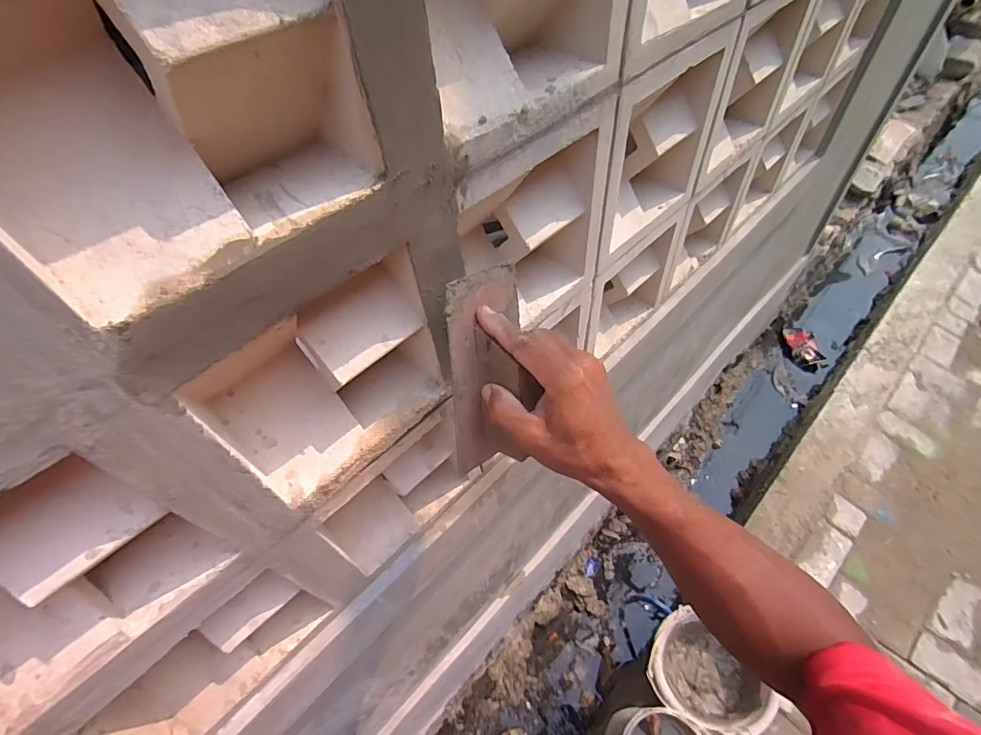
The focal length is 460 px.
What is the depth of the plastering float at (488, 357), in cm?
35.3
